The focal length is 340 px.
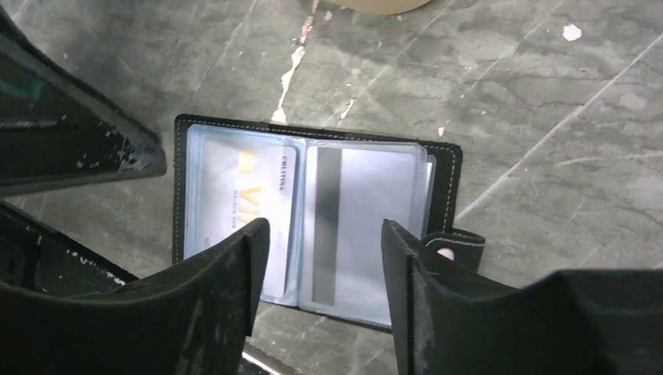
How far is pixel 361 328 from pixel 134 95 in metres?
0.20

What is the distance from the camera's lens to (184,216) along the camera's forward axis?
0.681 ft

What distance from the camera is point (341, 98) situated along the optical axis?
0.579 feet

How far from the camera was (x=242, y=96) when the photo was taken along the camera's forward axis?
190mm

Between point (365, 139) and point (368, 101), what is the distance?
0.063ft

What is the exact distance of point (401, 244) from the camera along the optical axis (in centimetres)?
10.9

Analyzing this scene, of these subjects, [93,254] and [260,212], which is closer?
[260,212]

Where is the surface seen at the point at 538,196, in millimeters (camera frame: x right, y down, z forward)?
(95, 5, 160)

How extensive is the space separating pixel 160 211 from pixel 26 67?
4.46 inches

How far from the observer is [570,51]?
149 mm

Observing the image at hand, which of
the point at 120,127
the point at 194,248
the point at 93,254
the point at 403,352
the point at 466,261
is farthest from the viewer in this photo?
the point at 93,254

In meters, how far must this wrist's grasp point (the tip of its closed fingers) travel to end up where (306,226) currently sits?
0.03

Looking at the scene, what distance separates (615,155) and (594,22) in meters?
0.06

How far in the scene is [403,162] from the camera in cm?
16.7

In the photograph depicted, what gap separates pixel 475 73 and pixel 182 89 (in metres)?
0.16

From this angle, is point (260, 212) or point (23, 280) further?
point (23, 280)

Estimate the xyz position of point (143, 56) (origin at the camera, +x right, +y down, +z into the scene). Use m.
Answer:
(-0.117, -0.078, 0.202)

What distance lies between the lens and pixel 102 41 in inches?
8.17

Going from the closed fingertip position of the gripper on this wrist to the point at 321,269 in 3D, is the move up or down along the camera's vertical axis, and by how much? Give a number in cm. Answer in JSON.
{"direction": "down", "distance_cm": 2.6}

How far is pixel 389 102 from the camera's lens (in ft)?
0.56

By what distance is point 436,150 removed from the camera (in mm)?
167

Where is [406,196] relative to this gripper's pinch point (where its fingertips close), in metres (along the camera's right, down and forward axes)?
(0.040, -0.013, 0.019)

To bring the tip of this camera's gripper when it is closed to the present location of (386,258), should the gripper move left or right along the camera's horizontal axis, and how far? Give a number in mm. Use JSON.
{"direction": "right", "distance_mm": 25}

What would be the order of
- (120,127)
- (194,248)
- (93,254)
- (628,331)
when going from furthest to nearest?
(93,254) → (194,248) → (120,127) → (628,331)

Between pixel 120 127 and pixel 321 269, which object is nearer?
pixel 120 127

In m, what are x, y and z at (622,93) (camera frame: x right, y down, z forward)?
(0.124, -0.040, 0.146)

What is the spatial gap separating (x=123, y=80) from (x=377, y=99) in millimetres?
158
